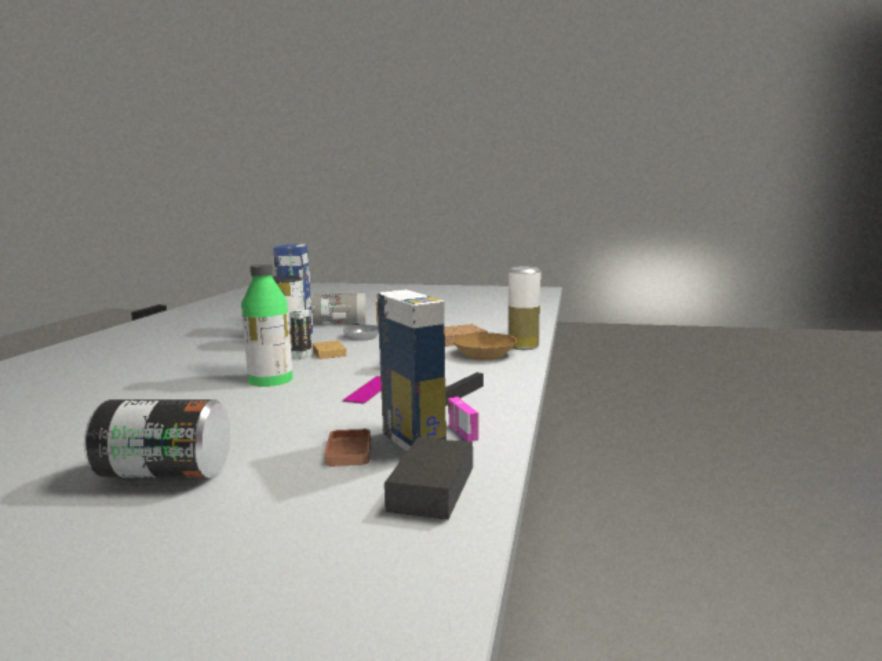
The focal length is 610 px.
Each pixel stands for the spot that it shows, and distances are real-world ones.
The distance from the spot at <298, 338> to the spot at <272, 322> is 14.5 centimeters.
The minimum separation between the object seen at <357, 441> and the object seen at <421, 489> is 4.9 centimeters.
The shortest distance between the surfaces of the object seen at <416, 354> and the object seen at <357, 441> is 1.7 centimeters.
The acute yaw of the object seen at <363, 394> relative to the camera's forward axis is 19 deg.
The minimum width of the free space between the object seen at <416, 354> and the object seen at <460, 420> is 3.1 centimeters.
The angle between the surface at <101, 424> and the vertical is 42 deg.
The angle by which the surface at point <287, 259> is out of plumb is 0 deg.
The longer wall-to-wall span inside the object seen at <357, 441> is 6.5 centimeters.
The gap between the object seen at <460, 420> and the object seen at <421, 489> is 6.0 centimeters.
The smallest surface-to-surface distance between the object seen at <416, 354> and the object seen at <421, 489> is 0.9 centimeters.
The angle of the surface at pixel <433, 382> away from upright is 0 deg.
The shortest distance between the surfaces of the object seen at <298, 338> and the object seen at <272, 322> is 7.7 centimeters.
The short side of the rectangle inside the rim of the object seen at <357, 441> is 4.0 centimeters.
